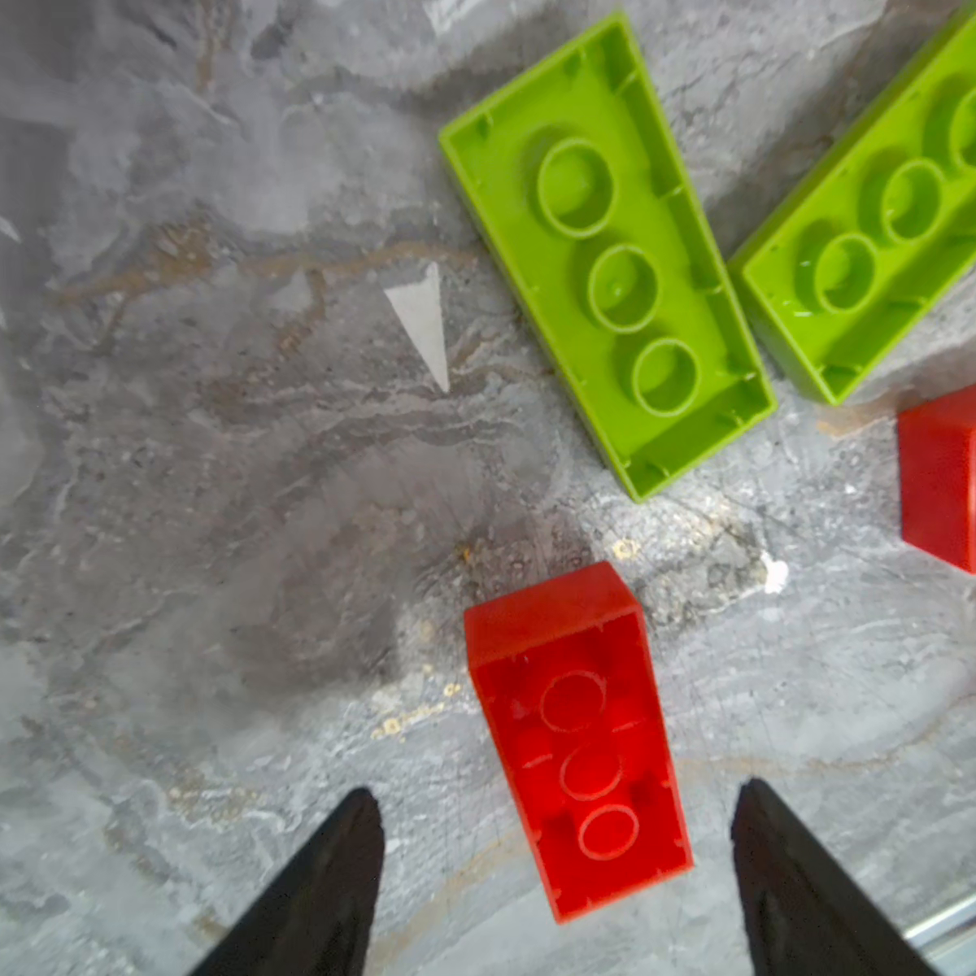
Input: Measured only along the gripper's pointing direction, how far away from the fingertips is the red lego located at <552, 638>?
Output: 1.5 cm
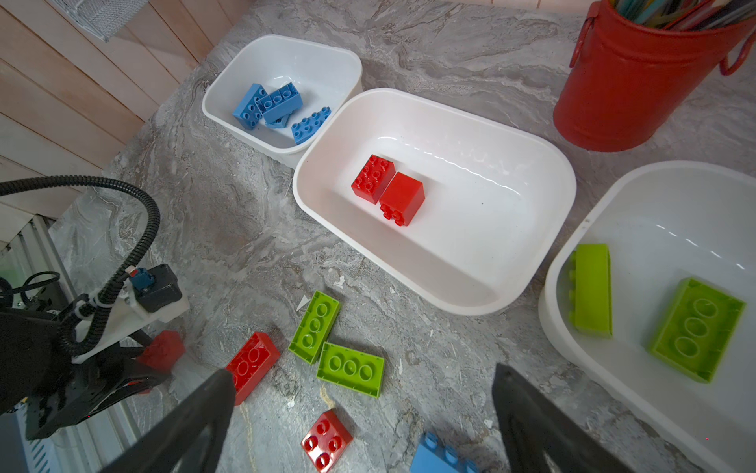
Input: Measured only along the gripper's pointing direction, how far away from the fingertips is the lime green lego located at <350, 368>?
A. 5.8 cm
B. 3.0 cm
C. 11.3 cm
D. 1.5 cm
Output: C.
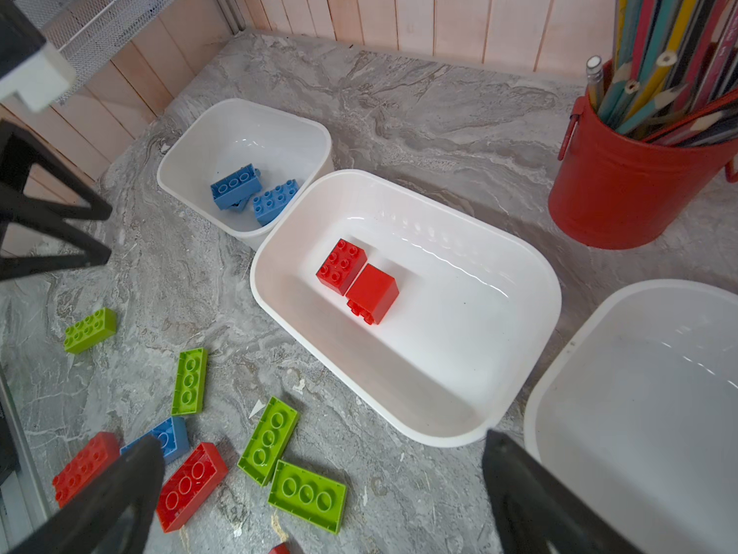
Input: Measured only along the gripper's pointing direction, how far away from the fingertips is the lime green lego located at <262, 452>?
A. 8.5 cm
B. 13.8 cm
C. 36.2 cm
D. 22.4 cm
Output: B.
